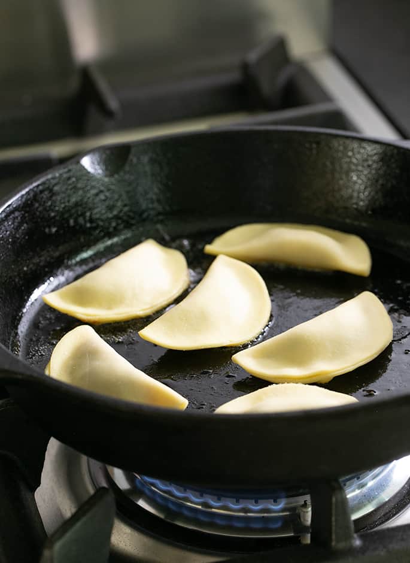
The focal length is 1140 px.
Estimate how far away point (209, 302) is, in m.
0.597
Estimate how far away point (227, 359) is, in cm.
56.5
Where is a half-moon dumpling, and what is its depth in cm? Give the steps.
Pixel: (295, 247)
Edge pixels: (206, 244), (369, 254)
Size in pixels = sqrt((369 - 206)**2 + (254 - 244)**2) = 163 px
Real size ~ 9.2 cm
Depth = focal length * real size / size in pixels = 1140 * 9.2 / 163 = 64.3 cm
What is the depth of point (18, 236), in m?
0.622
